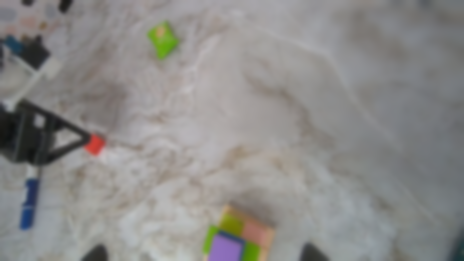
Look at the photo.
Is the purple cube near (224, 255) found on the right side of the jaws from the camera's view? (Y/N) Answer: Y
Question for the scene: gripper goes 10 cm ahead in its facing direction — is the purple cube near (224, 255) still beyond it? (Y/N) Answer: N
